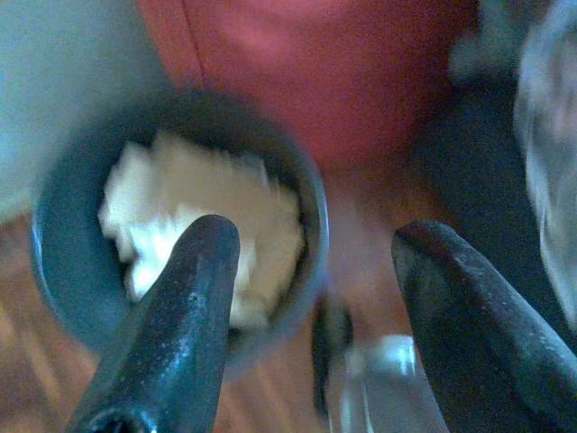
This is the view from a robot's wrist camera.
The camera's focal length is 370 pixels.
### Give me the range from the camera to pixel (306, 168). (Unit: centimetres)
43.0 centimetres

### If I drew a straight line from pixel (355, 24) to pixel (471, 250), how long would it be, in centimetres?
38.4 centimetres

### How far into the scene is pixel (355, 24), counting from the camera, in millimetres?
395 millimetres

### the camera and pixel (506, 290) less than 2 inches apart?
No

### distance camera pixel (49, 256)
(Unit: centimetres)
35.8 centimetres

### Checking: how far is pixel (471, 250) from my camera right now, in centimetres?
7.8 centimetres

